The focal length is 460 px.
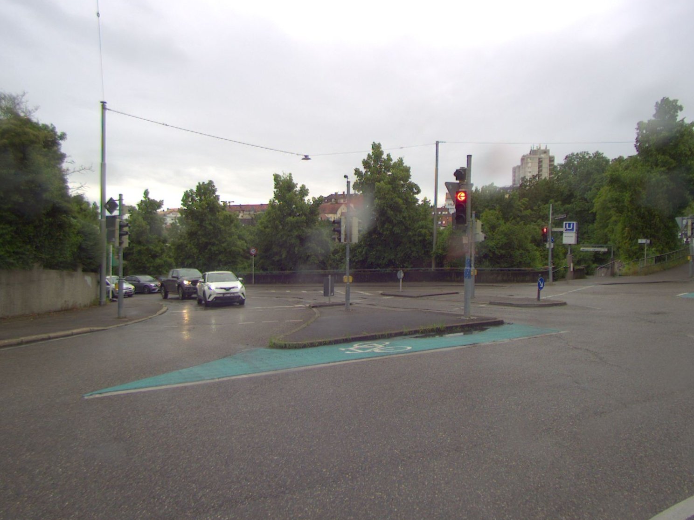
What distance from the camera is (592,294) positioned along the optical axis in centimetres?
1817

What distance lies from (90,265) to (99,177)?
388 centimetres

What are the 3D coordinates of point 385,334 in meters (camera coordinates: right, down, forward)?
(0.76, 1.45, 9.41)

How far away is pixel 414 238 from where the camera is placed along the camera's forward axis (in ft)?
110

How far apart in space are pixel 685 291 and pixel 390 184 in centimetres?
1985

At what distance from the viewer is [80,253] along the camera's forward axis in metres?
17.9

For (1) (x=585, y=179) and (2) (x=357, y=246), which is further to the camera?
(1) (x=585, y=179)

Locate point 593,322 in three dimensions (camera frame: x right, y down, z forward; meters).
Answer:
(5.67, 1.38, 10.88)

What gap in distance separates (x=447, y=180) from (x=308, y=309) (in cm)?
643

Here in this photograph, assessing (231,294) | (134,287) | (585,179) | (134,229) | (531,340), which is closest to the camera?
(531,340)

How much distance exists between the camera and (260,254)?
4241 cm

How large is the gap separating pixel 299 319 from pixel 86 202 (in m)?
49.7

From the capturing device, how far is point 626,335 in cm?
927

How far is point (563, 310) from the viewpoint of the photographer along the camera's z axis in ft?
43.8

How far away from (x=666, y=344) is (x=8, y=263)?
1689 cm

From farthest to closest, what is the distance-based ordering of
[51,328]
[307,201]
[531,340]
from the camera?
[307,201], [51,328], [531,340]

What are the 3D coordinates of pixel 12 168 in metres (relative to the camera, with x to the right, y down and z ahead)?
(-9.54, -2.51, 12.60)

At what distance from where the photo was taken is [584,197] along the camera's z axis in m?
80.4

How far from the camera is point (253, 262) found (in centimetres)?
4177

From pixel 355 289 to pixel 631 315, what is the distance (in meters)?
14.8

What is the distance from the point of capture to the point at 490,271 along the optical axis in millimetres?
29690

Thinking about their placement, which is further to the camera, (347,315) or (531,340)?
(347,315)

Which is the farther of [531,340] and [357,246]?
[357,246]
